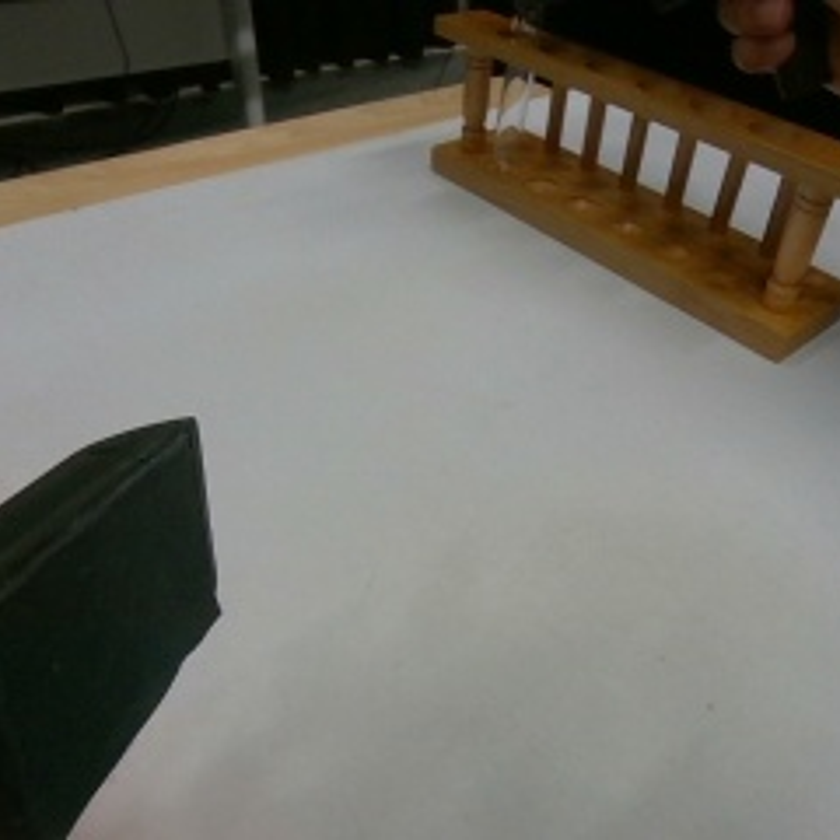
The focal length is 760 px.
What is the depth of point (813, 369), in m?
0.337
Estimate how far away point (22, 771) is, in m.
0.059
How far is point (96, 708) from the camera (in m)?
0.068
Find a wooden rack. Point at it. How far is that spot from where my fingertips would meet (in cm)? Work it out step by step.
Where the fingertips would meet: at (581, 465), depth ≈ 11.2 cm
Wooden rack: at (743, 285), depth ≈ 35.7 cm
Forward = object depth - fingertip depth = 35.7 - 11.2 = 24.5 cm
Right of the fingertips ≈ 10.0 cm
Down from the fingertips ≈ -7.0 cm
Straight-line distance = √(forward² + right² + down²) = √(24.5² + 10.0² + (-7.0)²) = 27.4 cm
